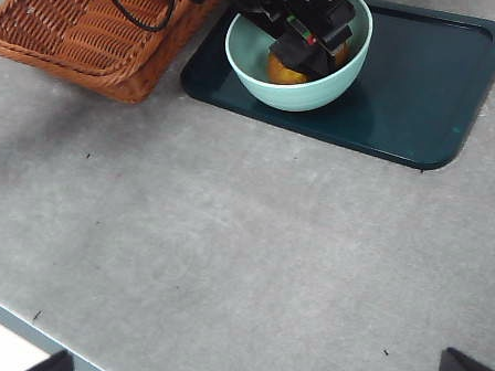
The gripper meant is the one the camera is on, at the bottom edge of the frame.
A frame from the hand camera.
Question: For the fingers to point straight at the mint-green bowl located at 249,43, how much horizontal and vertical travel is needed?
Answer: left 0.6 cm, then up 7.9 cm

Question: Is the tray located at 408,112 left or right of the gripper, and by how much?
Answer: right 12.7 cm

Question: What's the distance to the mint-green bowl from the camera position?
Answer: ~43.1 cm

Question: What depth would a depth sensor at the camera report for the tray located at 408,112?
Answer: ~41.8 cm

